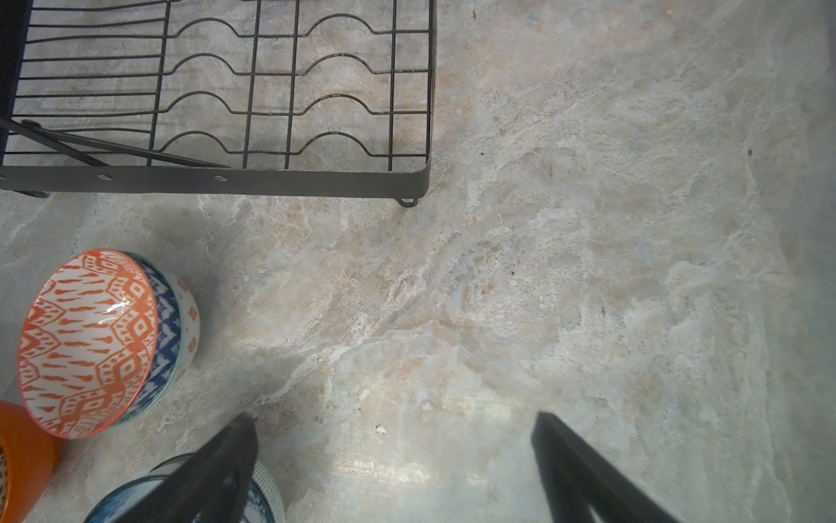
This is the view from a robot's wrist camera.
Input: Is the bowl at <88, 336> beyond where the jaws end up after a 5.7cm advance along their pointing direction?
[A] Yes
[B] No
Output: A
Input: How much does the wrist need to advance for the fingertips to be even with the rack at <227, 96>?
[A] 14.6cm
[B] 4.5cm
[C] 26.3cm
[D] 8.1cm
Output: C
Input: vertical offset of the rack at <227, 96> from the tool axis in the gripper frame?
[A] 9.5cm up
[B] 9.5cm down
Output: A
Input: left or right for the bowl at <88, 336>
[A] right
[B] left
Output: B
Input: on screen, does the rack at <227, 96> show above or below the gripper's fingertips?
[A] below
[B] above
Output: B
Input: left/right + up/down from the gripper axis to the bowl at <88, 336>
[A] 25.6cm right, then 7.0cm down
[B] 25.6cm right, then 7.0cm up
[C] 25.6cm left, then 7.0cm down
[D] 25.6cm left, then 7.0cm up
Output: C
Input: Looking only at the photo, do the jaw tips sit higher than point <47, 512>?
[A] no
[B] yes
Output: B
